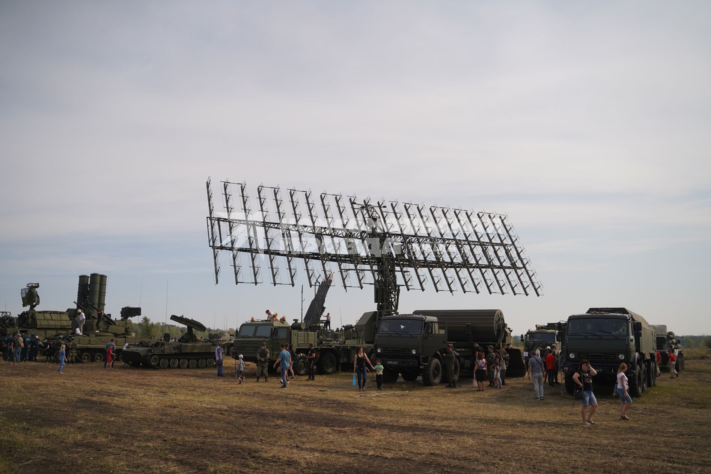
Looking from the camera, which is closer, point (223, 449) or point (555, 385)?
point (223, 449)

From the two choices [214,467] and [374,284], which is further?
[374,284]

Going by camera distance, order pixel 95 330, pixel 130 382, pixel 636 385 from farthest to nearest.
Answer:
pixel 95 330
pixel 130 382
pixel 636 385

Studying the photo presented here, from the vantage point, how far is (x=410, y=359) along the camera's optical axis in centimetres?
2078

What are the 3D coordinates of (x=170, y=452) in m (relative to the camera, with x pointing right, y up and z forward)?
(-2.95, -3.44, 8.96)

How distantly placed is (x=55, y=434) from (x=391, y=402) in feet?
30.1

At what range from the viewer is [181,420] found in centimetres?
1199

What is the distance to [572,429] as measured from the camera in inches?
472

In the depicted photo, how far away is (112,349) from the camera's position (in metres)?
29.5

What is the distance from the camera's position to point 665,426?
1260cm

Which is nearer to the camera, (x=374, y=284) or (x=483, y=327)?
(x=483, y=327)

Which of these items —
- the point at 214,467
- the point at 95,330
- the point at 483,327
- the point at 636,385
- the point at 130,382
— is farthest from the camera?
the point at 95,330

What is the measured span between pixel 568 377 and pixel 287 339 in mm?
12205

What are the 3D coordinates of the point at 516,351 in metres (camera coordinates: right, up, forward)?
(7.56, -5.39, 26.38)

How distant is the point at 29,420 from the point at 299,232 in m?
23.5

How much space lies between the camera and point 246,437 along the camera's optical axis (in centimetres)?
1037

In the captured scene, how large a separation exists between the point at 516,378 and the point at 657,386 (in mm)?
6106

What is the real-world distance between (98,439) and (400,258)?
2811cm

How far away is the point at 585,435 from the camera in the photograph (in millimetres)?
11196

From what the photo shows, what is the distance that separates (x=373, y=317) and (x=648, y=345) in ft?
44.1

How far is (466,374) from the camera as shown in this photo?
2673 centimetres

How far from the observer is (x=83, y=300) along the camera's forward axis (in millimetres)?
39535

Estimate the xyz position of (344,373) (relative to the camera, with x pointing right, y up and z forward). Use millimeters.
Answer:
(-573, -6841, 28191)
